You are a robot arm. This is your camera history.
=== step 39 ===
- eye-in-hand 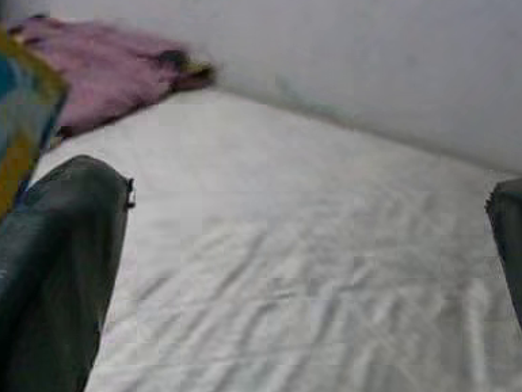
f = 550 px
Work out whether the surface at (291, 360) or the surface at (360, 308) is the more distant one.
surface at (360, 308)
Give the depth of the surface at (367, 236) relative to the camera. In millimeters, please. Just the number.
904
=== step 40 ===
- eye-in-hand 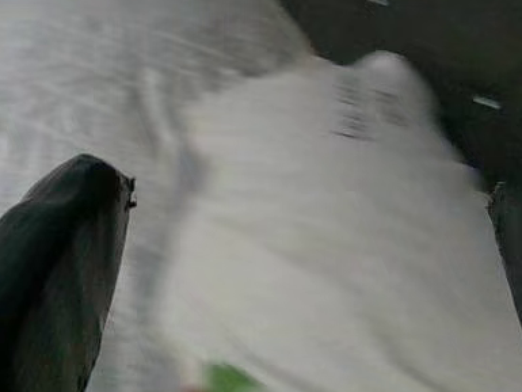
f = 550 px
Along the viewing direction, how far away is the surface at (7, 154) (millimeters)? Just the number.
740
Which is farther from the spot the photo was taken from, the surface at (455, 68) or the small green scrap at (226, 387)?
surface at (455, 68)
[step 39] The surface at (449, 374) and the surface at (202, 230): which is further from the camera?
surface at (202, 230)
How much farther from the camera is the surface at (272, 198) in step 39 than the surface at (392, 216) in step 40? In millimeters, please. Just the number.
554
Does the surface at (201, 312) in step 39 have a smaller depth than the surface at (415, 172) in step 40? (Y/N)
N
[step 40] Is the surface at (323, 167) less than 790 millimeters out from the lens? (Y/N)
Y
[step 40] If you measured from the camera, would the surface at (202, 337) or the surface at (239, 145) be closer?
surface at (202, 337)
